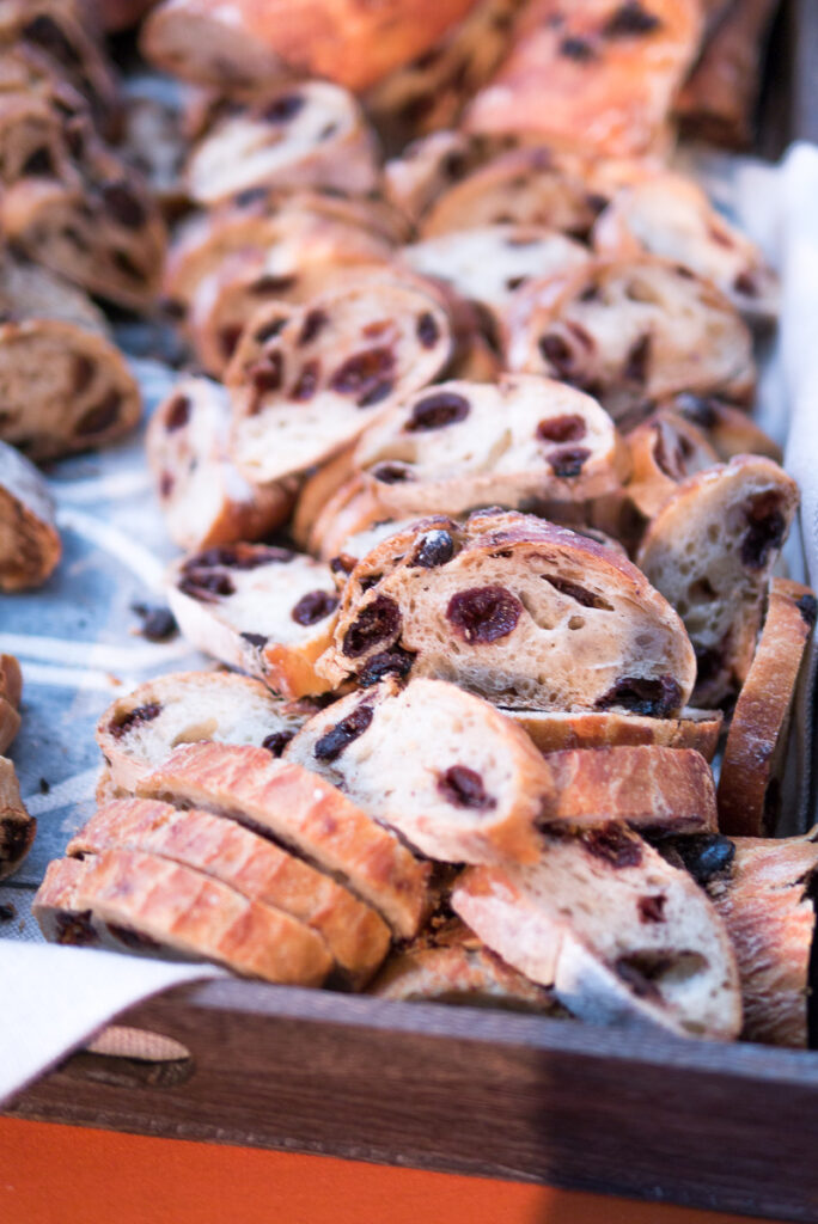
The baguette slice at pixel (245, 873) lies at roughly 0.287 meters from the camera.
